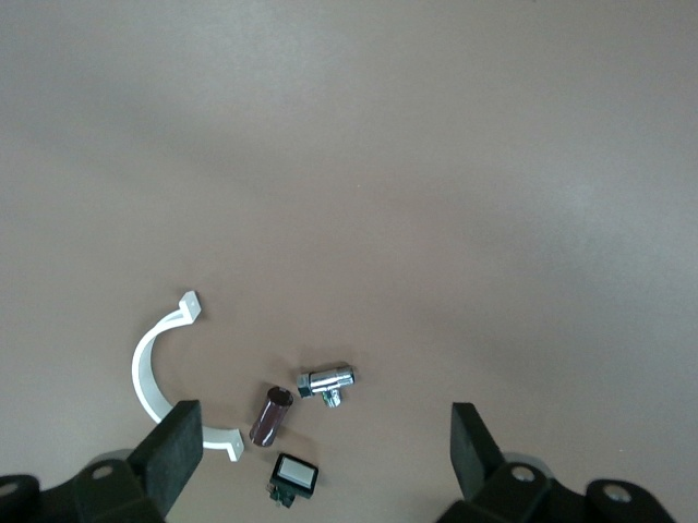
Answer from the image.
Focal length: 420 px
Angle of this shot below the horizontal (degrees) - 72 degrees
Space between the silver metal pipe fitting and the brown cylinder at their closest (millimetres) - 16mm
